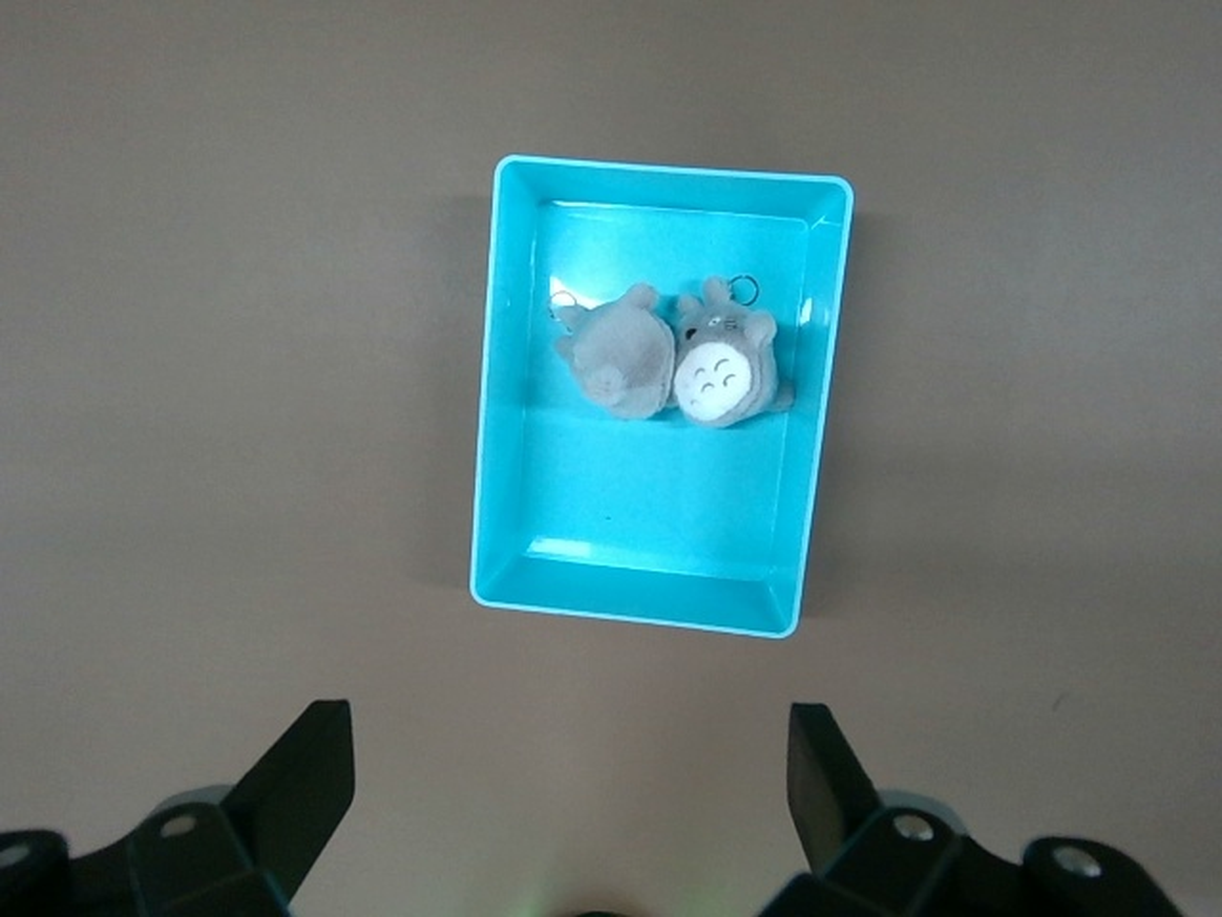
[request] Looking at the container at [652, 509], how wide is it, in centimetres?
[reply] Around 24 centimetres across.
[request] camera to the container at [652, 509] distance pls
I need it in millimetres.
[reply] 631 millimetres.
